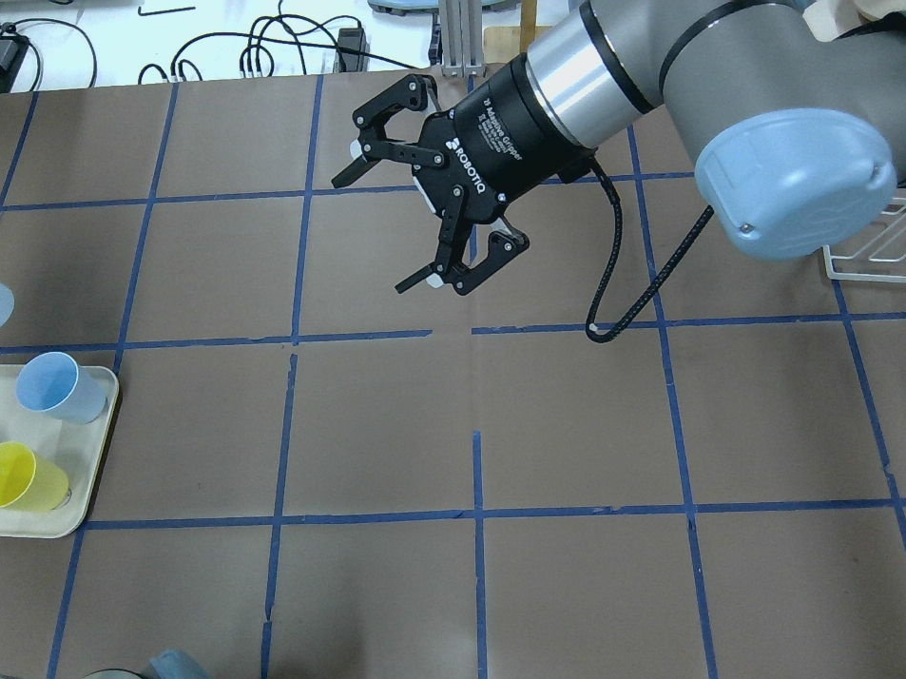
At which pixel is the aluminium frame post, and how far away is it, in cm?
(461, 21), 97.3 cm
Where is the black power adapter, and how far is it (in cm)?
(352, 53), 118.5 cm
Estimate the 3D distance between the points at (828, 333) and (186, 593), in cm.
85.3
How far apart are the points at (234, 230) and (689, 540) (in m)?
0.744
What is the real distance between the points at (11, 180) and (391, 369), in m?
0.694
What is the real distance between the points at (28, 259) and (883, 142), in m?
1.073
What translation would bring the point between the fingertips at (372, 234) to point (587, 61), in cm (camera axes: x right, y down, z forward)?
13.9, -7.5, -13.6
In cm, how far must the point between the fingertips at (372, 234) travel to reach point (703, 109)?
26.7
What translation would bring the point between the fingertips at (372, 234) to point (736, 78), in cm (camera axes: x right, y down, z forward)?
19.6, -4.0, -20.1
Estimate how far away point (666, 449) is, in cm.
80.6
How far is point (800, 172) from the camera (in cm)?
28.3
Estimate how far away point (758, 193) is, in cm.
29.3
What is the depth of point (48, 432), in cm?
86.0
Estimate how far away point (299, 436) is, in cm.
83.5
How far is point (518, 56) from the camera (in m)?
0.406
